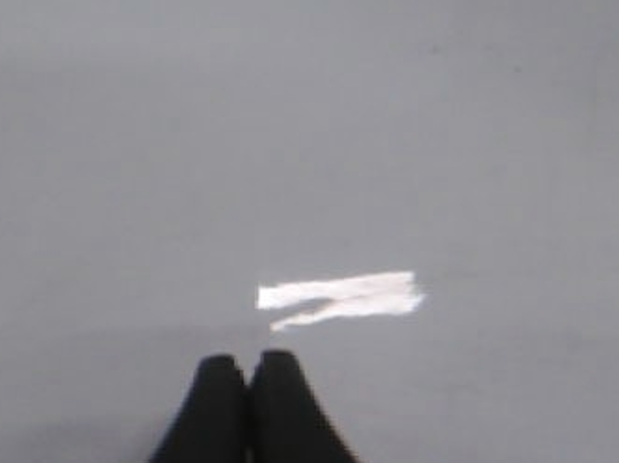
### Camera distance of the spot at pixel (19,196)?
143 millimetres

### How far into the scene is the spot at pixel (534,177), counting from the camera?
151 millimetres

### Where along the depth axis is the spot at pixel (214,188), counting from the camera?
146 millimetres

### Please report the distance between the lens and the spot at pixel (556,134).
152 millimetres

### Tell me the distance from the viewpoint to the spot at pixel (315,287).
147 millimetres

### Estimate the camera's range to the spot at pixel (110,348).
145 millimetres

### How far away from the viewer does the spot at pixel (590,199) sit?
152 millimetres

